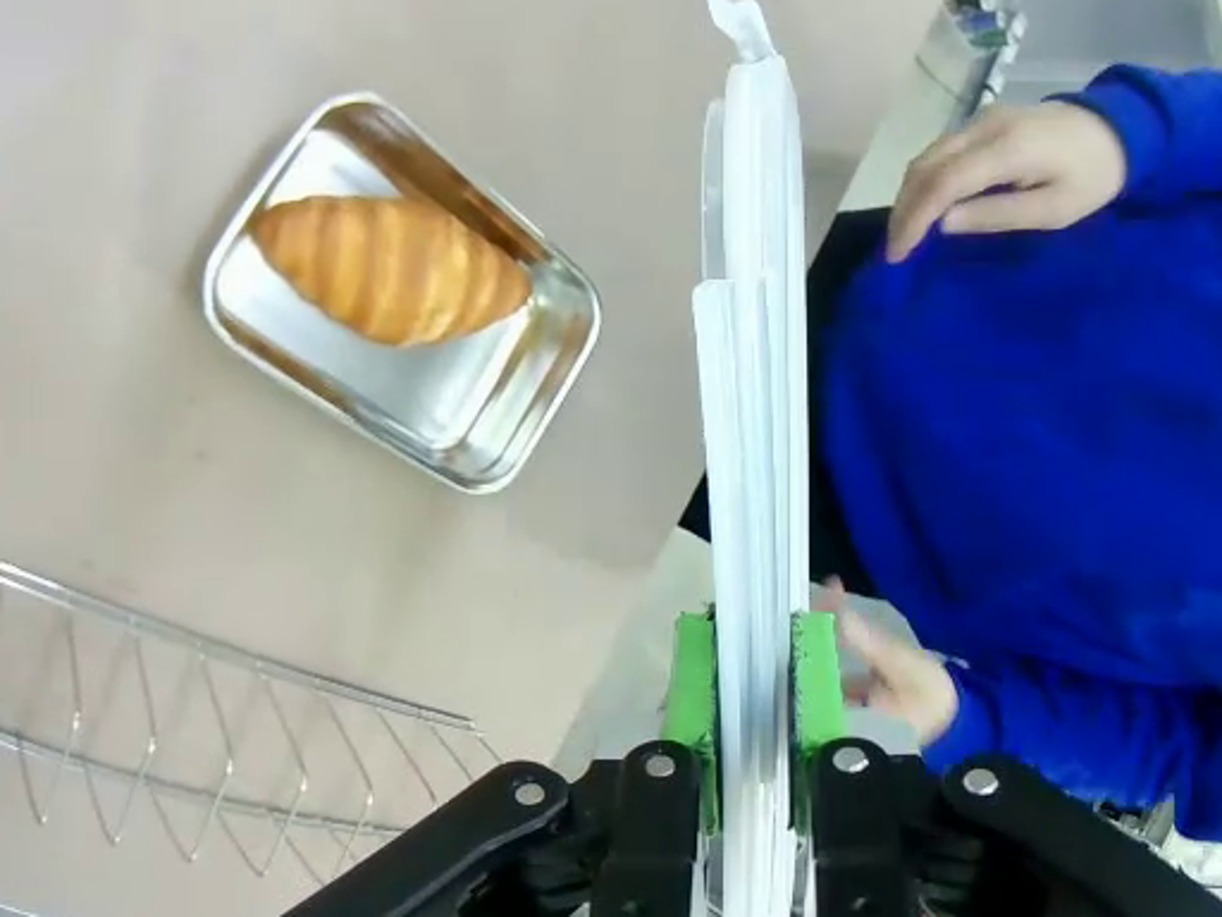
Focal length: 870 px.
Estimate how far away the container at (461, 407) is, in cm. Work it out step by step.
Real span ≈ 12.7 cm
Edges: (331, 412), (482, 185)
Apparent span = √((482 - 331)² + (412 - 185)²) = 273 px
Depth = focal length · real span / apparent span = 870 · 12.7 / 273 = 40.5 cm
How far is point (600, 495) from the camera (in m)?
0.492
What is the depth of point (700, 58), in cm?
48.3
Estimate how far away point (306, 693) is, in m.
0.405
